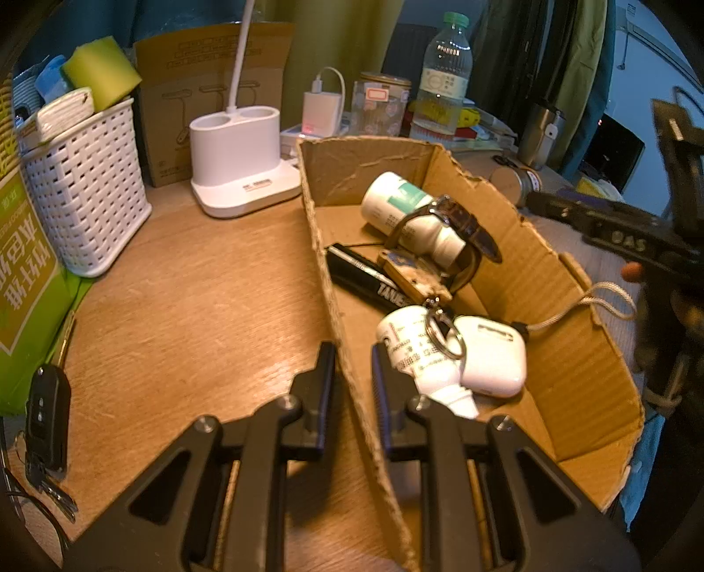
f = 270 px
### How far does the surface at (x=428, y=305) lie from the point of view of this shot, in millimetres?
139 millimetres or so.

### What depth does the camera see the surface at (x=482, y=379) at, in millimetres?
About 121 millimetres from the camera.

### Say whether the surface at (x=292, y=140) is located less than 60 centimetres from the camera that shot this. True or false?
True.

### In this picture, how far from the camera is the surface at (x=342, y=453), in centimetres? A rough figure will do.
11 centimetres, roughly.

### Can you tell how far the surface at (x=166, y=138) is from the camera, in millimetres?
Around 204 millimetres.

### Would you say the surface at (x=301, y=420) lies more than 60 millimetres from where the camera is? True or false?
True.

